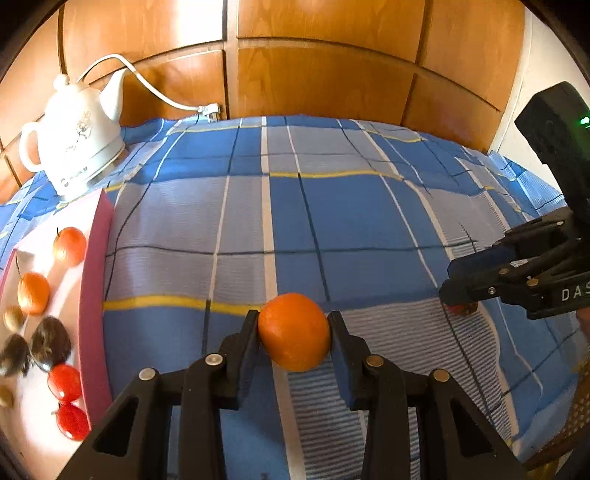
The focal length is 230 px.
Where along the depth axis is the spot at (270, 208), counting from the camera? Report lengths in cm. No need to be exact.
20 centimeters
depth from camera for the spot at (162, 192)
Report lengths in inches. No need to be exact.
8 inches
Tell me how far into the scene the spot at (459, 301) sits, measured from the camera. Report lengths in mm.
115 millimeters
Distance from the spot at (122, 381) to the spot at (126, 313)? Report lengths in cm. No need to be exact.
5 centimeters
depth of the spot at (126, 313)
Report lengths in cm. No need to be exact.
12 centimeters
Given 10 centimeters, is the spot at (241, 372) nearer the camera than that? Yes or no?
yes
